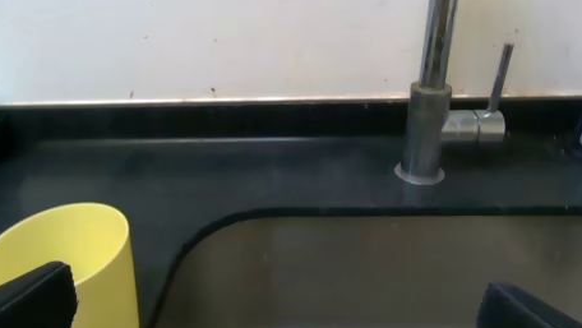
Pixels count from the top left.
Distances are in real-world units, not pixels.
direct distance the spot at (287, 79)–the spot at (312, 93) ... 33 millimetres.
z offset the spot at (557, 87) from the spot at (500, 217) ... 118 millimetres.
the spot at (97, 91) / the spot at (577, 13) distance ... 543 millimetres.
